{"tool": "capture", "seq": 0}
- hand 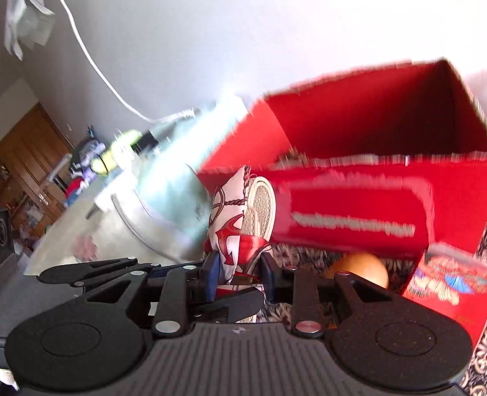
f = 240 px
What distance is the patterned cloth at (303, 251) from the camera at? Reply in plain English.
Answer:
About 0.278 m.
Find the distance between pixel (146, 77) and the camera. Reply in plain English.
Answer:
I'd estimate 0.658 m.
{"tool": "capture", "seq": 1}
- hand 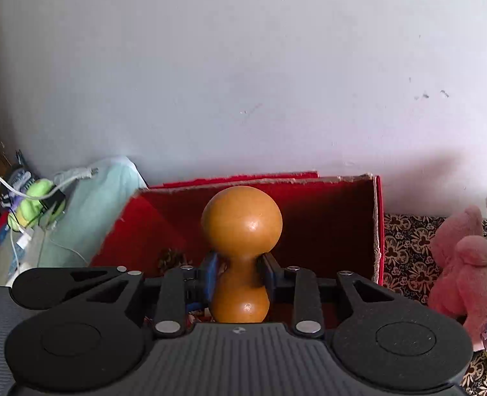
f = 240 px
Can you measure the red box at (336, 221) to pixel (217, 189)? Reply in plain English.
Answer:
Around 0.123 m.
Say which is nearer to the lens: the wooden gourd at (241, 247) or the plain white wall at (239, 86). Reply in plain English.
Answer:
The wooden gourd, I think.
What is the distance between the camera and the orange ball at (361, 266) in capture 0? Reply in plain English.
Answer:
That's 0.174 m.
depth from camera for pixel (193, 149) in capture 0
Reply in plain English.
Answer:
It's 0.454 m away.
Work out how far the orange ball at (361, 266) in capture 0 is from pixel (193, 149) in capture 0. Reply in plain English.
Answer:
Best guess: 0.375 m.
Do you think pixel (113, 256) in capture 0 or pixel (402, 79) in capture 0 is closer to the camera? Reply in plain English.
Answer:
Pixel (402, 79) in capture 0 is the nearer one.
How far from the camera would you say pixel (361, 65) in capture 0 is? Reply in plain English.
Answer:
I'd estimate 0.332 m.
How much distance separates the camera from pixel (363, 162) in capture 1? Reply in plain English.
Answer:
Looks like 0.284 m.
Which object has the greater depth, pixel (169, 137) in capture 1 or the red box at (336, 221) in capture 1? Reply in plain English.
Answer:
Looks like pixel (169, 137) in capture 1.
